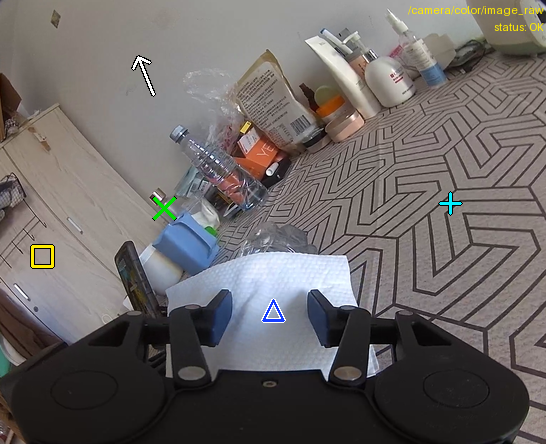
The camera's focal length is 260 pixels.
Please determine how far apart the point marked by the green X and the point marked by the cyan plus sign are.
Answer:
632 millimetres
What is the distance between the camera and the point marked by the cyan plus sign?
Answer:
165 millimetres
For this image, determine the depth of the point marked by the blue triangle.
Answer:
134 millimetres
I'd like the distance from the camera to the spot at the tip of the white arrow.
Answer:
673 millimetres
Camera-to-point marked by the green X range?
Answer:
644 millimetres
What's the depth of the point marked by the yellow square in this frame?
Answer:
731 millimetres
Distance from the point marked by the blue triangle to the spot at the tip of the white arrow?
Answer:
924 millimetres
